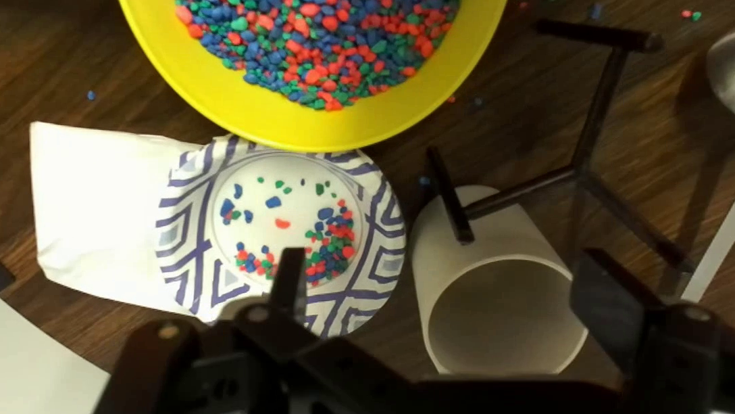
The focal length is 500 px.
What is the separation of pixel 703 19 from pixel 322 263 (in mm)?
263

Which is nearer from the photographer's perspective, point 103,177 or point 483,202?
point 483,202

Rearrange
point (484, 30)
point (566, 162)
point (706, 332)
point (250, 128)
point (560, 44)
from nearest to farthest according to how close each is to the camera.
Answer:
point (706, 332)
point (484, 30)
point (250, 128)
point (560, 44)
point (566, 162)

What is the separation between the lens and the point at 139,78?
297 mm

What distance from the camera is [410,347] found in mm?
374

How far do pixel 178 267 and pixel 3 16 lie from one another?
0.584 ft

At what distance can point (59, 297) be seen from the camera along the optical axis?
35.6 cm

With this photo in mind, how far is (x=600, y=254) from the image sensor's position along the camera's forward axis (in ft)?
0.503

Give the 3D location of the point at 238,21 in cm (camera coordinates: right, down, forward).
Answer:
(-6.6, -9.5, 25.2)

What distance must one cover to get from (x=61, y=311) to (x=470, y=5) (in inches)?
13.79

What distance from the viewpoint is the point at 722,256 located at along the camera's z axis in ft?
1.098

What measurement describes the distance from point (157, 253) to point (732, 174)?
0.355 metres

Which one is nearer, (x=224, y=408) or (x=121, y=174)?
(x=224, y=408)

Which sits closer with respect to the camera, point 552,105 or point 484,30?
point 484,30

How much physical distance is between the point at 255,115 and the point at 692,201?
0.274 meters

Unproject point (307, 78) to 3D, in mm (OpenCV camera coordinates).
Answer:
(-32, -68, 260)

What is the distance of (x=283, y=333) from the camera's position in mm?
107

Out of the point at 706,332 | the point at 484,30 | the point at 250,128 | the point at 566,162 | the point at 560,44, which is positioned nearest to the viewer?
the point at 706,332

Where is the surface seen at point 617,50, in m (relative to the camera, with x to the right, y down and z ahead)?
(0.097, -0.061, 0.199)

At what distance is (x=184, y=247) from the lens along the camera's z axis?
12.21 inches

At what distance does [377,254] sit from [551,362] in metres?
0.117

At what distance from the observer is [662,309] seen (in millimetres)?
127

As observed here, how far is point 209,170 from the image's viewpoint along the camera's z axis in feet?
0.933
